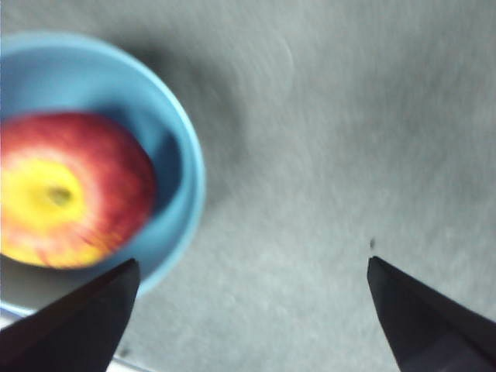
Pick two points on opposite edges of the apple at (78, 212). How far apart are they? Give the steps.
Real size ≈ 6.5 cm
Endpoints: (78, 112), (78, 267)
Size in pixels = 267 - 112 = 155 px
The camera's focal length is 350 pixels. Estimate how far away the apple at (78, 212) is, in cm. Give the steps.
Distance = focal length × real size / size in pixels = 350 × 6.5 / 155 = 14.7 cm
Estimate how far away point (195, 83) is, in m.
0.203
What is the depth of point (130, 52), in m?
0.200
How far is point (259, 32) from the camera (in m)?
0.203
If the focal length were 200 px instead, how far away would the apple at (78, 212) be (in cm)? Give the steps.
Distance = focal length × real size / size in pixels = 200 × 6.5 / 155 = 8.4 cm
